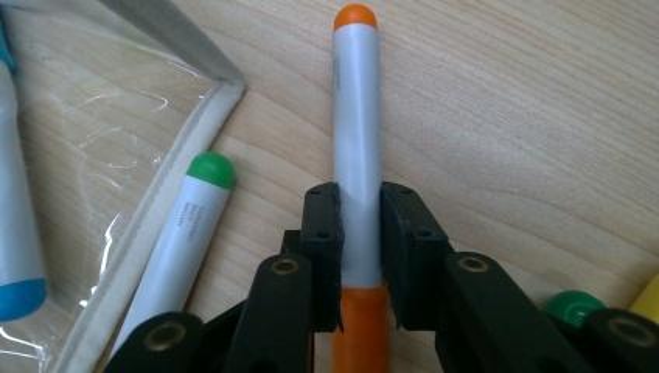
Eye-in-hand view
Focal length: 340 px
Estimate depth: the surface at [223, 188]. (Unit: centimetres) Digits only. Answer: 10.6
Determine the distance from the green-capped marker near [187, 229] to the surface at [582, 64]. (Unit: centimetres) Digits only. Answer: 14.0
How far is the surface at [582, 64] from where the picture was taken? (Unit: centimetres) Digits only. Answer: 11.4
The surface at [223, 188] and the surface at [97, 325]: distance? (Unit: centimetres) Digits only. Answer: 5.9
